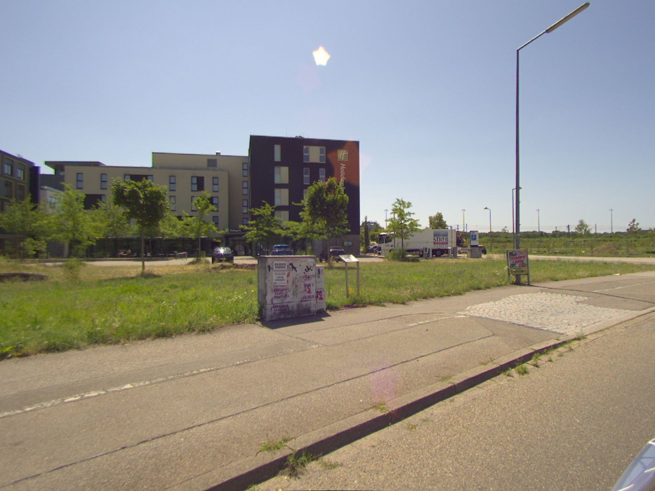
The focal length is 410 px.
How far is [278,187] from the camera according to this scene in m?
56.6

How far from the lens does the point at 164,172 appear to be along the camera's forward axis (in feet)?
205

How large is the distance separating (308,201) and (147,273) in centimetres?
1097

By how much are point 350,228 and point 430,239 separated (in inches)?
389

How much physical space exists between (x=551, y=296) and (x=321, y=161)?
4916 centimetres

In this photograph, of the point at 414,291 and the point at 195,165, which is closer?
the point at 414,291

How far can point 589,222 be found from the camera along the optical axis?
7376 cm

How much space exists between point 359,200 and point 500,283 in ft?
151

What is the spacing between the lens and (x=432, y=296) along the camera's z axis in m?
10.8

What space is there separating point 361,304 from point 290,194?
4893 cm

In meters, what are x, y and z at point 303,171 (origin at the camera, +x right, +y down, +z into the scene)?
(-3.36, -10.04, 57.33)

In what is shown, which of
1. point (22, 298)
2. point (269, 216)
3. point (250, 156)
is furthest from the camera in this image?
point (250, 156)

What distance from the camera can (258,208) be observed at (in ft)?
183

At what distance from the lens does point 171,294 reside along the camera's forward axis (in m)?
11.0

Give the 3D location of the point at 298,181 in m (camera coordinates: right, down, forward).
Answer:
(-4.06, -8.61, 57.04)

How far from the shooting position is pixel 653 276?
1683 centimetres

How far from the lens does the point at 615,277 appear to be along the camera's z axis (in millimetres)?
16261

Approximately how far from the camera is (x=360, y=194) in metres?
58.9

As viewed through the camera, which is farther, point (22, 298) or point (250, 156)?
point (250, 156)

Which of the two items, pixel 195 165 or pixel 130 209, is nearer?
pixel 130 209

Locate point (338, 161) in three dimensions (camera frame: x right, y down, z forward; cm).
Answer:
(154, -1171, 5827)

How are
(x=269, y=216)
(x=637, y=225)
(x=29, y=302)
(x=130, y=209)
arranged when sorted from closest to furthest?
(x=29, y=302) → (x=130, y=209) → (x=269, y=216) → (x=637, y=225)

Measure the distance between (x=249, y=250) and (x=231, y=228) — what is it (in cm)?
698
